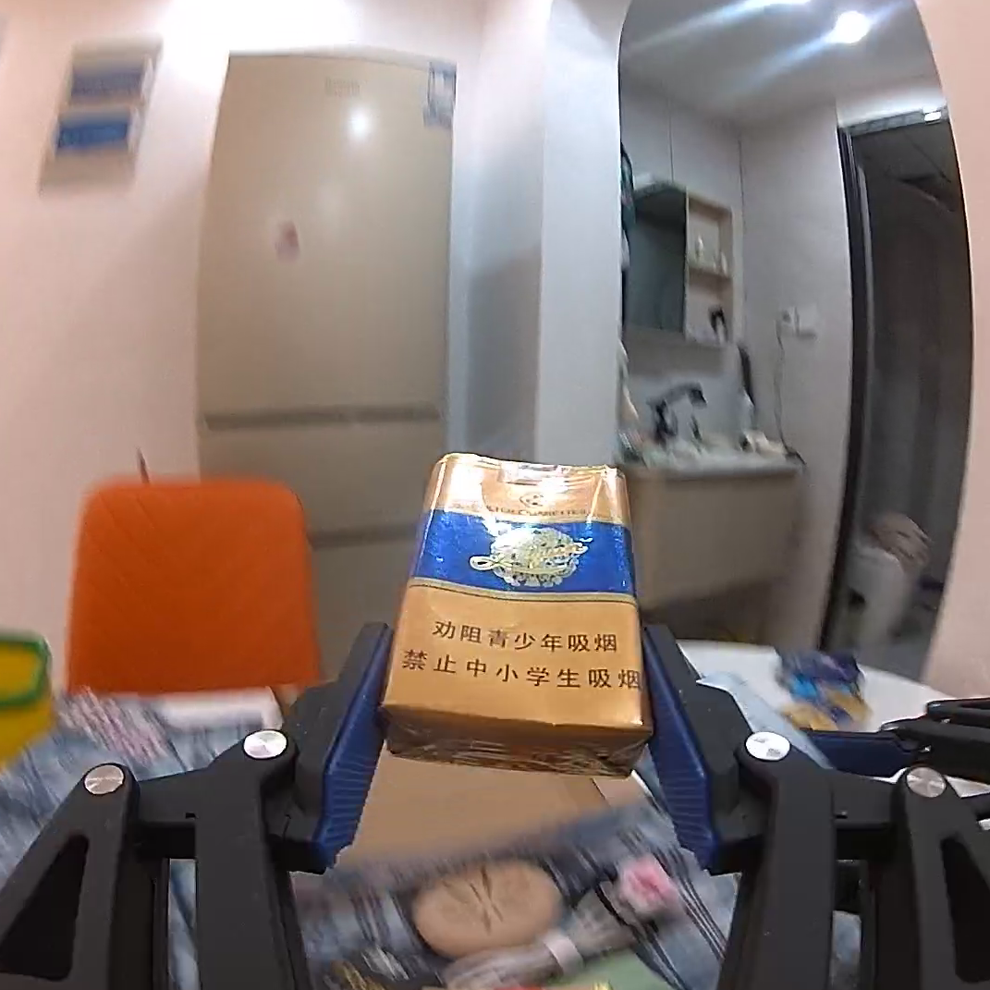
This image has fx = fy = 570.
Not the length, the width: how wide is the cigarette pack at <520, 613>? Use mm.

48 mm

Please tell me the depth of the cigarette pack at <520, 613> as seen from the camera. Use mm.

111 mm

